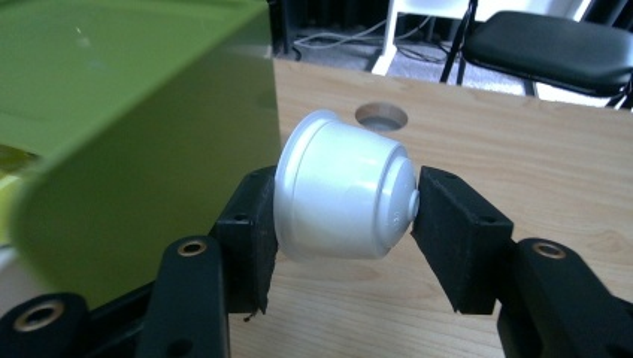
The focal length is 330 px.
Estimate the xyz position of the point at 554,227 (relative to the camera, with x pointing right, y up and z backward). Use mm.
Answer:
(163, -34, -221)

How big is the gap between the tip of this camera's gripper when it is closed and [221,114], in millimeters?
65

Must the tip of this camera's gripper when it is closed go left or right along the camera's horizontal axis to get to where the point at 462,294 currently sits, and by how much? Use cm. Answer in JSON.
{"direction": "right", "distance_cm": 2.5}

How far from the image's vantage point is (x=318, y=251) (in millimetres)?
97

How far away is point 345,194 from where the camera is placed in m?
0.088

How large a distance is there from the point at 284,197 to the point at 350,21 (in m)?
2.211

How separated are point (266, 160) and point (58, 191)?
0.128 metres

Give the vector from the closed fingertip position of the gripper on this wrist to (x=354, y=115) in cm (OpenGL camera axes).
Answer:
(2.9, 6.8, -20.6)

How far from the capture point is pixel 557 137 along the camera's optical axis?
0.293 metres

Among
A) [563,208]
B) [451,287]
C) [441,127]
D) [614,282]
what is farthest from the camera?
[441,127]

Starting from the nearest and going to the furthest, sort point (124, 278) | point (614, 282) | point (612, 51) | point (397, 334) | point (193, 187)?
1. point (124, 278)
2. point (193, 187)
3. point (397, 334)
4. point (614, 282)
5. point (612, 51)

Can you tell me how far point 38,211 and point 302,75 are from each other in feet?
1.110

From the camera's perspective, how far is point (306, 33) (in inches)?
81.76

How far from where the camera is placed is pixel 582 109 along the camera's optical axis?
327mm

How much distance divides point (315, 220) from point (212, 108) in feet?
0.233

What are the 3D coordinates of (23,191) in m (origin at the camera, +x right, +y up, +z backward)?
(-0.061, -0.003, -0.067)

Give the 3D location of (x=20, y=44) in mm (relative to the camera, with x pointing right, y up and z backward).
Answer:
(-120, 55, -131)

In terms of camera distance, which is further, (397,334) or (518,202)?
(518,202)

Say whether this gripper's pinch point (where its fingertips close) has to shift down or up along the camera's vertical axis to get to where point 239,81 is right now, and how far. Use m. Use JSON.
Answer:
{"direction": "up", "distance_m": 0.051}

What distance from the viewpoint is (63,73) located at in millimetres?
111

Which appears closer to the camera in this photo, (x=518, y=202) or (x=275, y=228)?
(x=275, y=228)

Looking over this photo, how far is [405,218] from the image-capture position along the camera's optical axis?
0.096 meters

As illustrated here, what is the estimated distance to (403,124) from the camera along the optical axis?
315 mm

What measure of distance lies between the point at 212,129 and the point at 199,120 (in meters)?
0.011

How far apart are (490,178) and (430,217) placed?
196mm

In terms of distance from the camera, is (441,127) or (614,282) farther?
(441,127)

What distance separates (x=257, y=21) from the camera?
151mm
